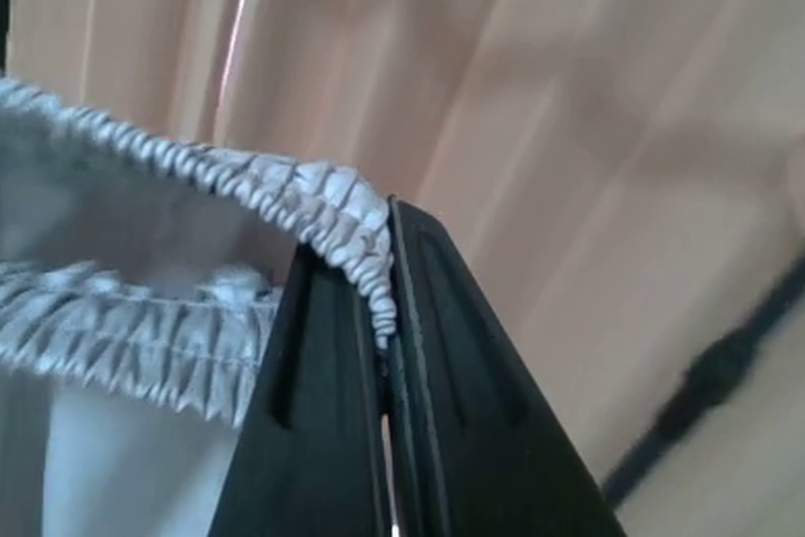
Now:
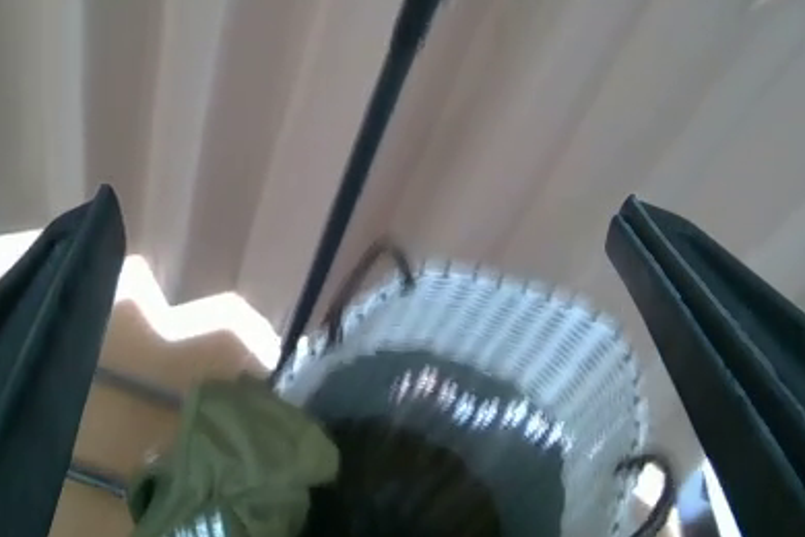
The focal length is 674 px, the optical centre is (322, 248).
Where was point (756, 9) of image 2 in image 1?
out of view
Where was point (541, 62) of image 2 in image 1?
[773, 395]
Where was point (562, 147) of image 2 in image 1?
[786, 479]
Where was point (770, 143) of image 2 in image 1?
out of view
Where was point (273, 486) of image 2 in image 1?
out of view
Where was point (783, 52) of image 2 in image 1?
out of view
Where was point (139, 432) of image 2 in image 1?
out of view
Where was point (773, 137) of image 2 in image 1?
out of view
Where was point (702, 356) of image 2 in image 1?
on the gripper
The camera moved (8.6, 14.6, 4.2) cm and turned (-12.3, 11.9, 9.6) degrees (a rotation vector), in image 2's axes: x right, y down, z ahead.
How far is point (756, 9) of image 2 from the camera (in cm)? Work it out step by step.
In image 1: out of view, so can't triangulate
Estimated depth ≈ 75.4 cm
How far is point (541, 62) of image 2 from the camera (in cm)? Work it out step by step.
In image 1: (773, 395)
Lens distortion: small
With the camera's turn undone = (773, 395) rotated by (12.3, -11.9, -9.6) degrees = (593, 184)
Disparity in y = 184 - 62 = 122 px
Pixels from centre = 184 - 248 = -64 px
Depth = (focal length · move down - pixels from centre · move ahead) / disparity = (674 · 14.6 - (-64) · 4.2) / 122 = (9840.4 - (-268.8)) / 122 = 10109.2 / 122 = 82.9 cm
